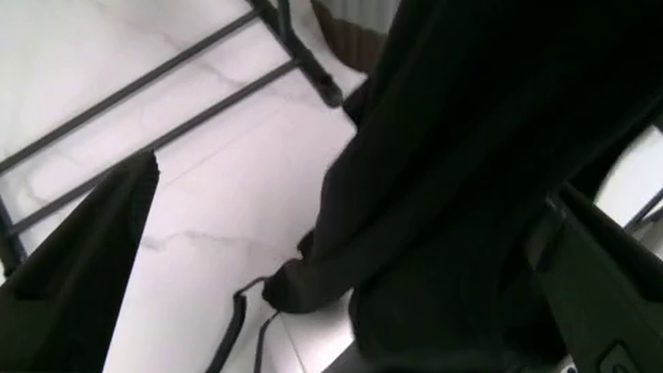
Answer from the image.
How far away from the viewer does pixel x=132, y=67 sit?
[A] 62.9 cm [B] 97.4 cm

[B] 97.4 cm

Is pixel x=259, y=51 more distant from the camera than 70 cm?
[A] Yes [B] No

[A] Yes

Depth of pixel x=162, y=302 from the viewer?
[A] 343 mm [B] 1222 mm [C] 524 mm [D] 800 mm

[D] 800 mm

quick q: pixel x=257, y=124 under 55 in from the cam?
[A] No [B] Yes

[B] Yes

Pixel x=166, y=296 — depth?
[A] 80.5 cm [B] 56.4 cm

[A] 80.5 cm

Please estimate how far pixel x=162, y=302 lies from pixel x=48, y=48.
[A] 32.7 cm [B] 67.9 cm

[B] 67.9 cm

